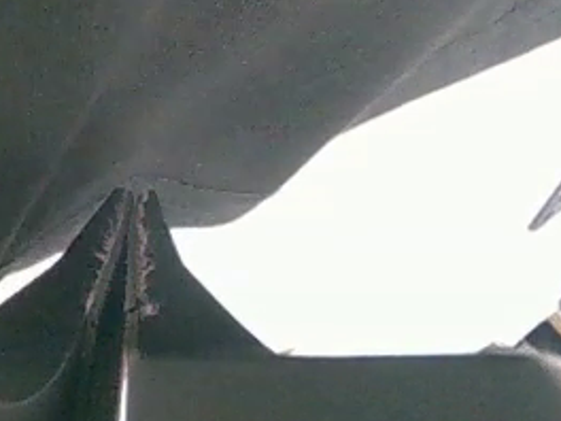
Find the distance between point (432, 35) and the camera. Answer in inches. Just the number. 8.2
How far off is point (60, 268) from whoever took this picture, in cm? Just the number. 10.4
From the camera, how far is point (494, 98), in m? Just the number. 0.304
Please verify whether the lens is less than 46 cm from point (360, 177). yes
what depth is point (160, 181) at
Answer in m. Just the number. 0.180
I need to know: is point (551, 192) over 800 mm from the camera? no
